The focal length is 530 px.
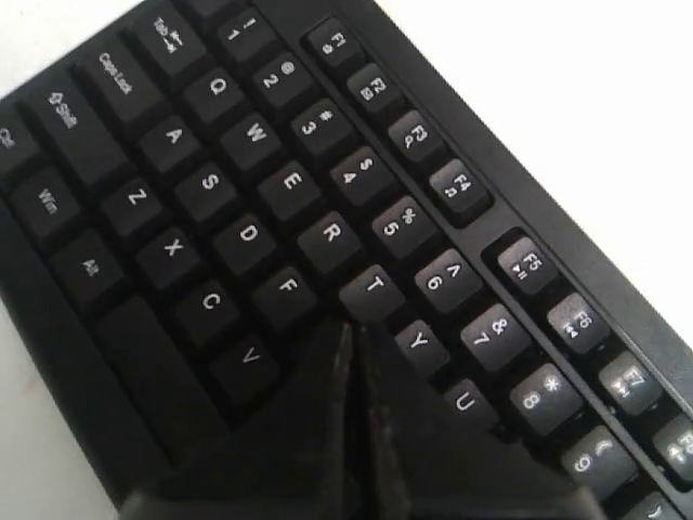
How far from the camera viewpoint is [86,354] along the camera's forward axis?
0.489 feet

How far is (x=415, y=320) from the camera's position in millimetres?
143

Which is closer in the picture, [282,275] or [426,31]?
[282,275]

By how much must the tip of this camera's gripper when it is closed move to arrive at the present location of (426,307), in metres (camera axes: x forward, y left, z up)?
(0.025, -0.020, 0.015)

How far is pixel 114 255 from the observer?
0.15 meters

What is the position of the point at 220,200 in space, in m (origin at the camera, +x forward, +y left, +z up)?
(0.152, 0.036, 0.011)

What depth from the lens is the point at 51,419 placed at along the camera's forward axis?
16.1cm

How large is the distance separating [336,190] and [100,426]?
91mm

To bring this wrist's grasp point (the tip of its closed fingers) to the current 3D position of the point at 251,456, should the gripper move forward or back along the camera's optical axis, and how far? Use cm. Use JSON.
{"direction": "back", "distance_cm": 5.7}

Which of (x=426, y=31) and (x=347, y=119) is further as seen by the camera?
(x=426, y=31)

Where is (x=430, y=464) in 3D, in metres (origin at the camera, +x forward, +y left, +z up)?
(0.062, -0.010, -0.026)

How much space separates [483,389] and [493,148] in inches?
2.64

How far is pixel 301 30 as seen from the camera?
164 millimetres

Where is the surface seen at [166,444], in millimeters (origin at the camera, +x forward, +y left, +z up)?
(142, 47, -55)

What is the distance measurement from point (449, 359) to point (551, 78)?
0.341 feet

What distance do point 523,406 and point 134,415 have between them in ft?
0.34

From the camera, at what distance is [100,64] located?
16.4 centimetres

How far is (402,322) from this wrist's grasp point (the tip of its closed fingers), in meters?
0.03

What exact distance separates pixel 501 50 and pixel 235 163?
0.10 meters

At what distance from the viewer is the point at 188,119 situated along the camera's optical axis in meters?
0.16

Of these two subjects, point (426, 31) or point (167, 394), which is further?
point (426, 31)

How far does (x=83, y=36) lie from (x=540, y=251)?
165 millimetres

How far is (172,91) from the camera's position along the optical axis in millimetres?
161

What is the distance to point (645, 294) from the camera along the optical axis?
0.17 meters

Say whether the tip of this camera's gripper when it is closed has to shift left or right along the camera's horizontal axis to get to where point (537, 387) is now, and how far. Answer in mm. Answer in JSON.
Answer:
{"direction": "right", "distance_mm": 47}
